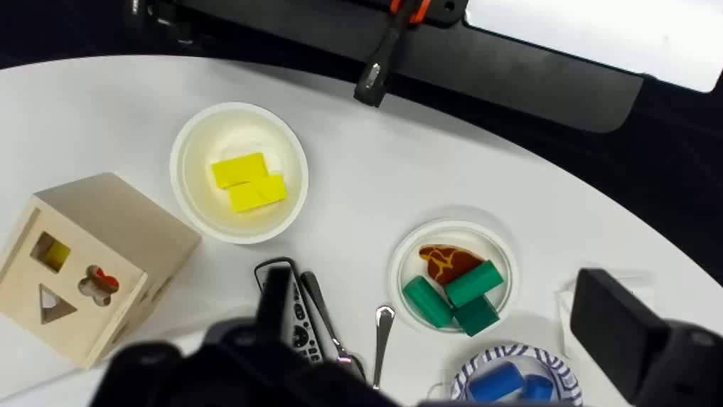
Operator: To push the white bowl at (233, 129) off the nearer of the photo's left and right edges, which side of it do I poke, right or left?
(A) left
(B) right
Robot: B
Operator: Which way does the white bowl at (233, 129) travel if it's shoved outward, away from the photo's middle, right or left?
(A) left
(B) right
Robot: A
